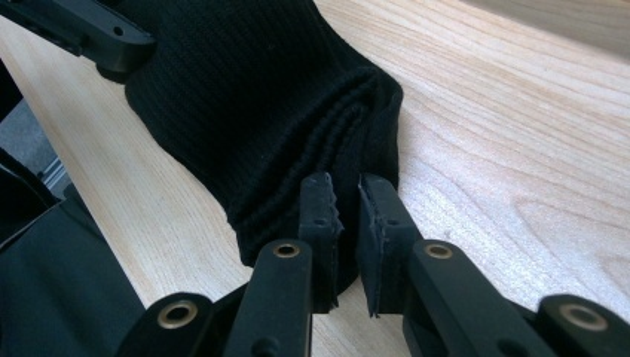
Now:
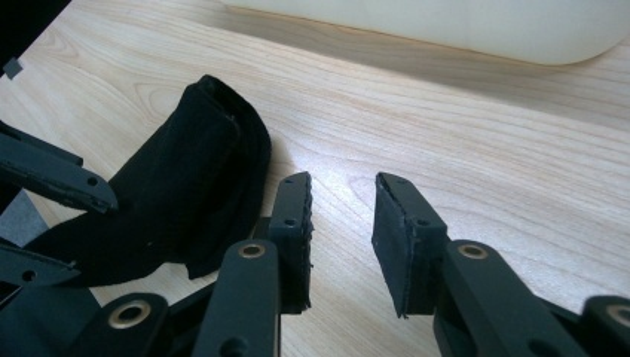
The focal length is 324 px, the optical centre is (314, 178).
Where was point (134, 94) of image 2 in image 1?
hidden
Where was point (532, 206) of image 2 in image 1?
out of view
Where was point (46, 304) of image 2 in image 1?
[58, 254]
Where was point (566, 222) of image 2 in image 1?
out of view
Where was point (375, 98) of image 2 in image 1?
[560, 85]
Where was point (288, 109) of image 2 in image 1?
[416, 76]
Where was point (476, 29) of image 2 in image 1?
out of view
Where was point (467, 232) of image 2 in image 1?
out of view
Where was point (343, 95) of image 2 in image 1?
[507, 72]
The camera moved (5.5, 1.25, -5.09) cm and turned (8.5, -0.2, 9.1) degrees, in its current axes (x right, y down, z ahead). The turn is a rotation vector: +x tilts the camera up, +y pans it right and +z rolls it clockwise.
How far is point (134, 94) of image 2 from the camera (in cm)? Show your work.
Same point in image 1: hidden, so can't triangulate
Depth ≈ 27.7 cm
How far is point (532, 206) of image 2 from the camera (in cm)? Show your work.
Same point in image 1: out of view, so can't triangulate
Depth ≈ 12.6 cm
